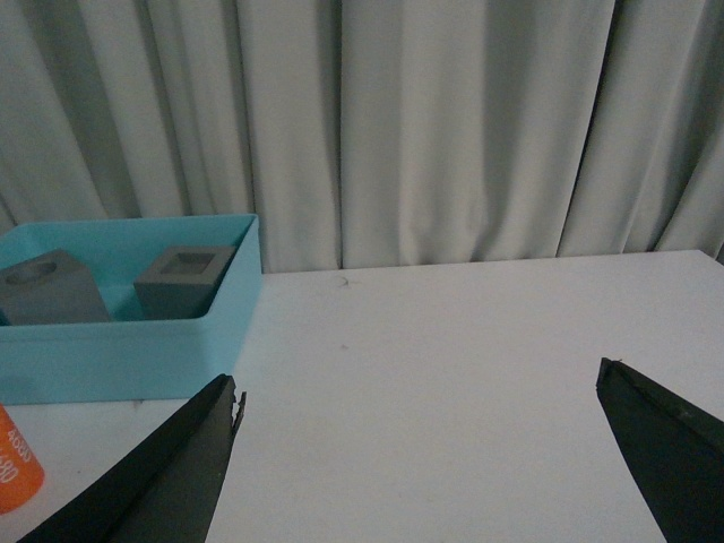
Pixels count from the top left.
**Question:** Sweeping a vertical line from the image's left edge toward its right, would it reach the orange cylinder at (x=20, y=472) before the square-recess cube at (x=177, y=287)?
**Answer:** yes

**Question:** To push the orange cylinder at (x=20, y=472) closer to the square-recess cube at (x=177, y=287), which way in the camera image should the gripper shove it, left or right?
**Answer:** right

